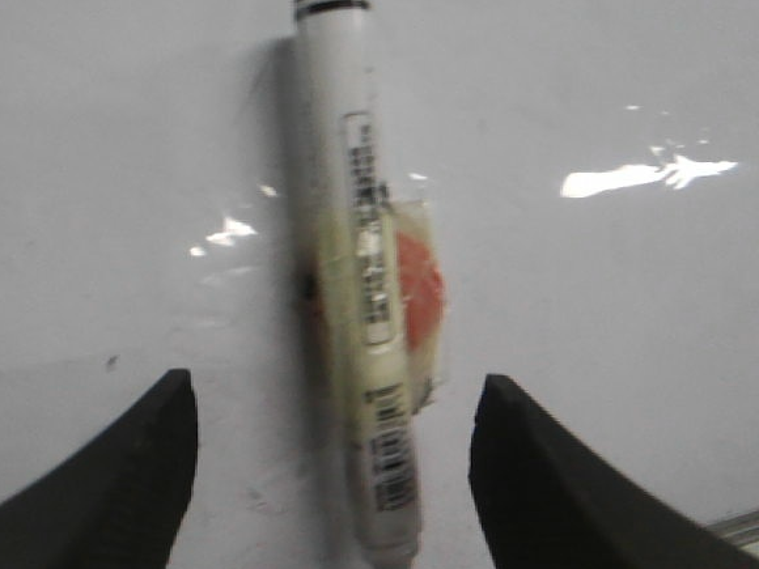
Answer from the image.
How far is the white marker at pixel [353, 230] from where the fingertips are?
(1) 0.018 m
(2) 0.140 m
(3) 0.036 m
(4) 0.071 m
3
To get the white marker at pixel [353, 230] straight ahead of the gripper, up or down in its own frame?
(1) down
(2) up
2
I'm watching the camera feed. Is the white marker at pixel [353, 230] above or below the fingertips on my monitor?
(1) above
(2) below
1
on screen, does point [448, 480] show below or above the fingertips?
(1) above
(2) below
2
